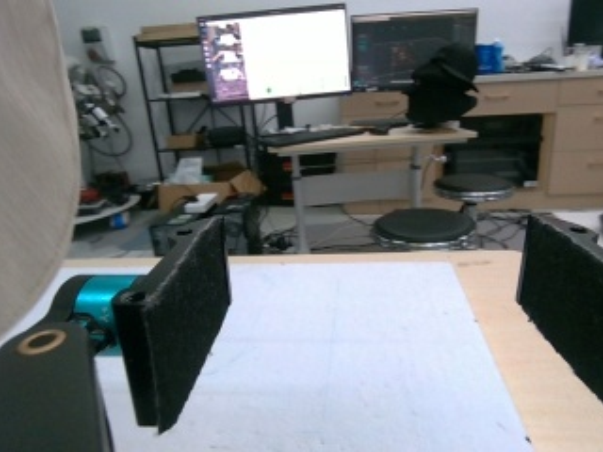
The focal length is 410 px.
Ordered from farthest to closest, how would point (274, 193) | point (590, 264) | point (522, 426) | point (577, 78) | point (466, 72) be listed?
point (274, 193)
point (577, 78)
point (466, 72)
point (522, 426)
point (590, 264)

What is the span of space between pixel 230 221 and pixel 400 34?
1127mm

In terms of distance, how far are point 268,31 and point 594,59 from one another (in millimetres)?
2286

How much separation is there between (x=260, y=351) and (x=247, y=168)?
2.843m

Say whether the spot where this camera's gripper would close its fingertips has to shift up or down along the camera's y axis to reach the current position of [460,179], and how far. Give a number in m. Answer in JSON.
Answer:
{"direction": "up", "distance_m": 0.202}

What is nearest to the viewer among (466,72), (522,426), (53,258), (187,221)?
(53,258)

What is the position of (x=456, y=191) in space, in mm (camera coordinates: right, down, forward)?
(611, -137, 1567)

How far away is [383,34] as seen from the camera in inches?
71.09

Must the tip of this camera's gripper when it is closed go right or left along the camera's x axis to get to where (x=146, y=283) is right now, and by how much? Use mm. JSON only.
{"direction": "left", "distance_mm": 45}

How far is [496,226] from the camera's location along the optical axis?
2.516m

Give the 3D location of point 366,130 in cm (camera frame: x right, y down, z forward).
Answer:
(27.9, -40.5, 172.7)

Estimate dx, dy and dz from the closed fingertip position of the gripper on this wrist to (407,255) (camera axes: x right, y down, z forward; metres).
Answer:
(0.124, 0.032, 0.423)

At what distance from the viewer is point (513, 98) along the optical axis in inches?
94.86

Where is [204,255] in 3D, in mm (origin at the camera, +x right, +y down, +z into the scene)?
(-21, 6, 93)

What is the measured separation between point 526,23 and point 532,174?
1.019 metres

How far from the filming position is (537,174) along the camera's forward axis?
2.583m

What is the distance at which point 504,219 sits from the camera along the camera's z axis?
103.25 inches

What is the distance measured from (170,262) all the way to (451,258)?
1.601ft

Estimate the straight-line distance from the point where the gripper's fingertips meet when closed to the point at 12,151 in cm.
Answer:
11.4

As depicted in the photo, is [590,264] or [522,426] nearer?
[590,264]

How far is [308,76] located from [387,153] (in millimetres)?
1065

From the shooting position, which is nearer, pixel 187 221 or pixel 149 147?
pixel 187 221

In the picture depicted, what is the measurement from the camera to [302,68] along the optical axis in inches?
69.55

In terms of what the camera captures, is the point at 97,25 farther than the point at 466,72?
Yes

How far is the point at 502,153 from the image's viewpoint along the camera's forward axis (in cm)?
259.4

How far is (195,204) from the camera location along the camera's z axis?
1.837 m

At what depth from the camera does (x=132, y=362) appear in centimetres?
7.0
